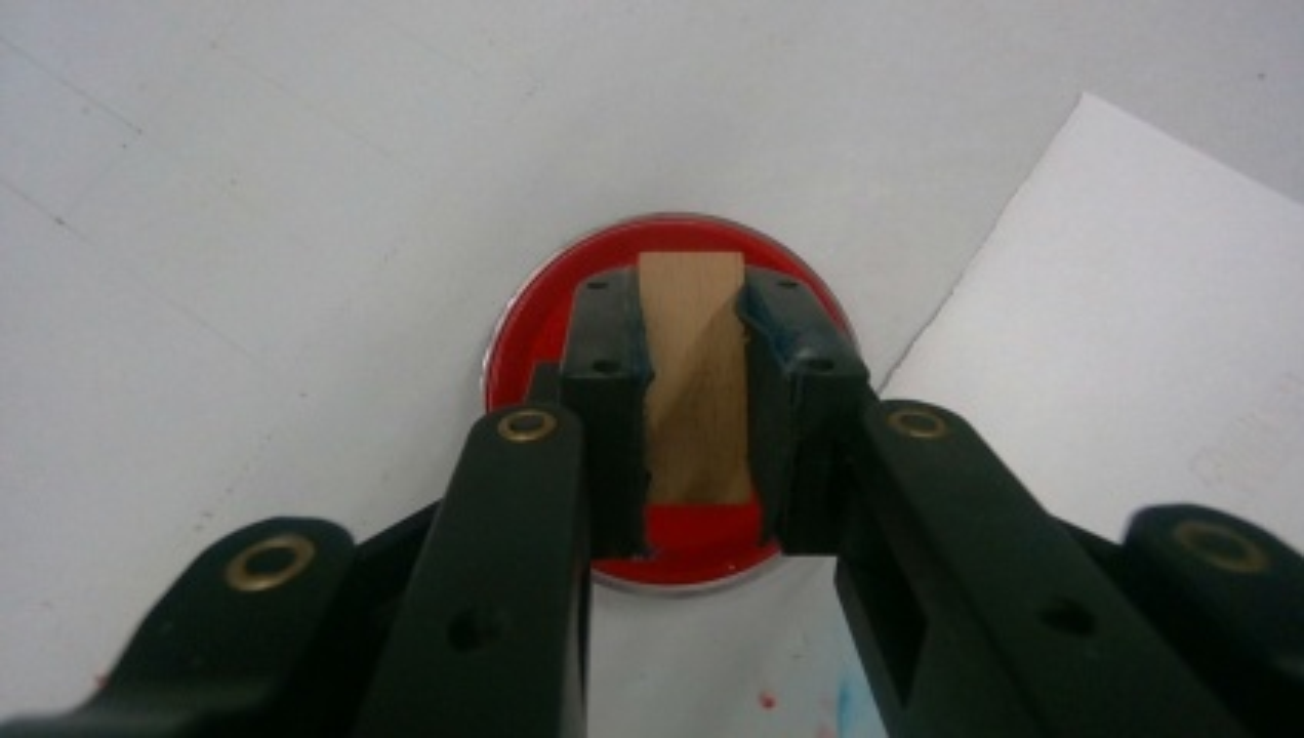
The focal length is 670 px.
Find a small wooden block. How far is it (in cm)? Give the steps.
Position in the image: (696, 376)
Endpoints: (689, 254), (700, 506)
Apparent span = sqrt((700 - 689)^2 + (506 - 254)^2) = 252 px
Actual span: about 3.8 cm
Distance = focal length * actual span / apparent span = 670 * 3.8 / 252 = 10.1 cm
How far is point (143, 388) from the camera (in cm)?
15.7
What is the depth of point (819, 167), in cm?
15.8
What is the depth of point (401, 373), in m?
0.154
